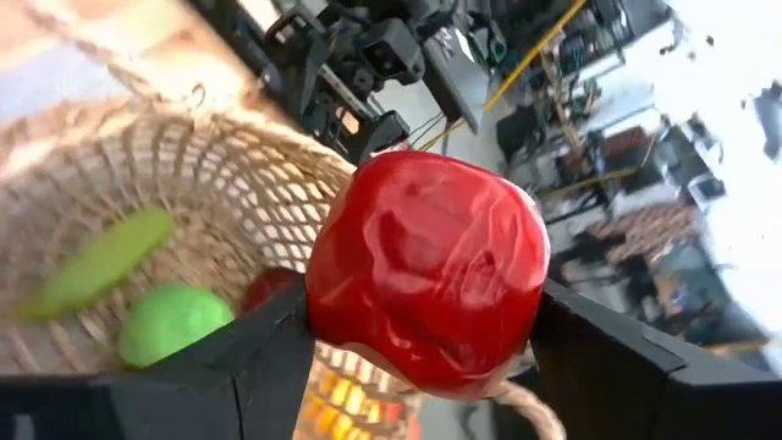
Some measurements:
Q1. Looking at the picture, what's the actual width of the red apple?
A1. roughly 53 millimetres

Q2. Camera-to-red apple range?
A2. roughly 83 millimetres

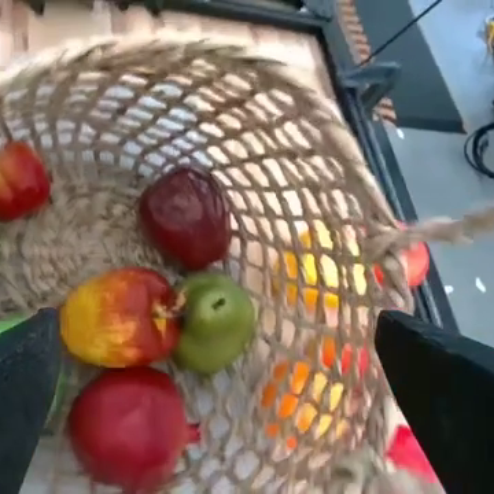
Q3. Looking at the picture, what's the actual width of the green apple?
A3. roughly 54 millimetres

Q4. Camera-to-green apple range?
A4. roughly 311 millimetres

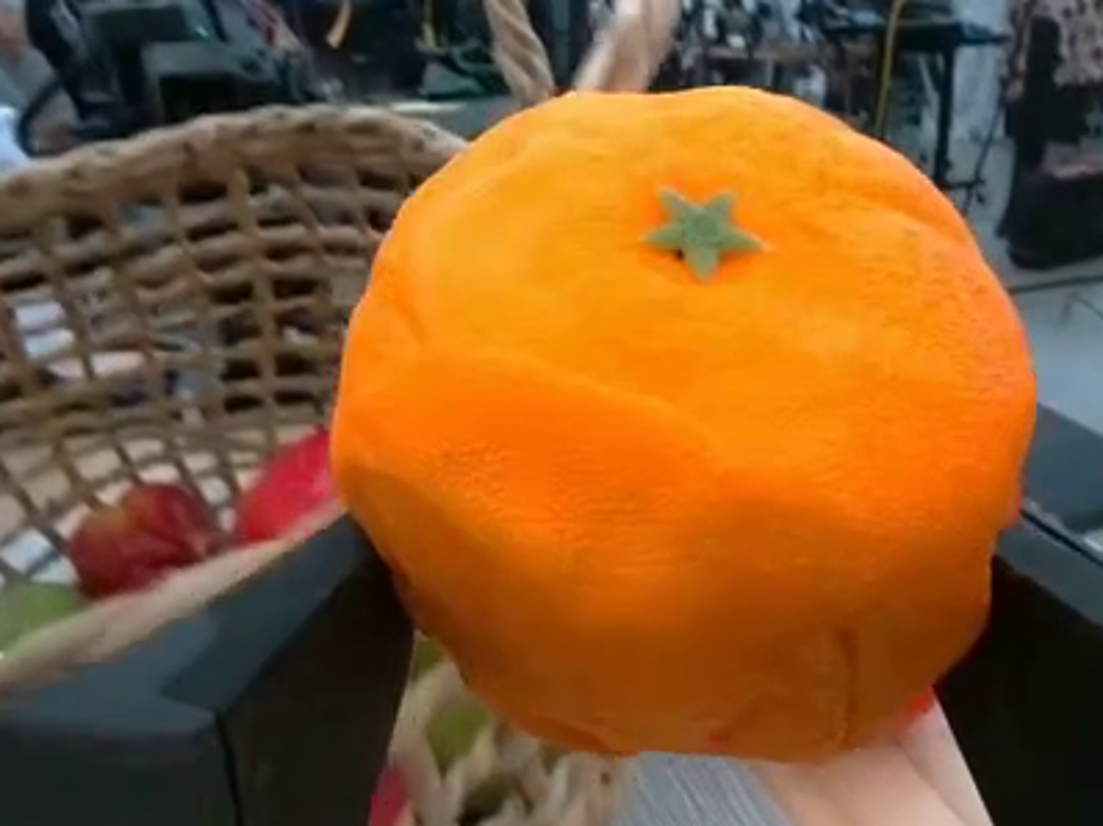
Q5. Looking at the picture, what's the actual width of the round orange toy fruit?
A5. roughly 65 millimetres

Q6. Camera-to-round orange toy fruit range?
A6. roughly 76 millimetres

